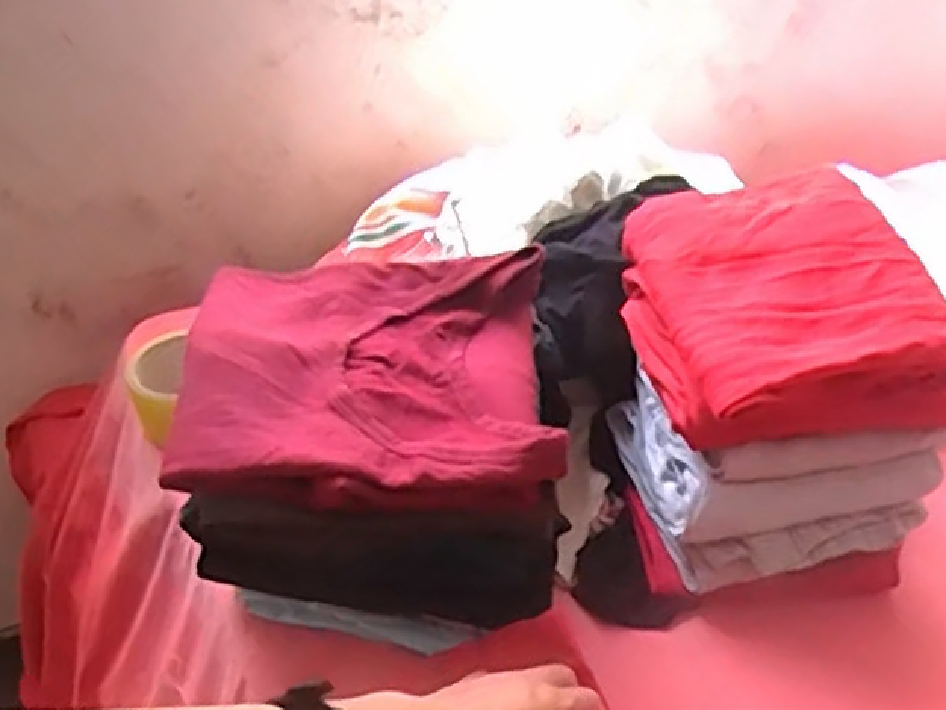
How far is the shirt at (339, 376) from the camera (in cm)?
65.2
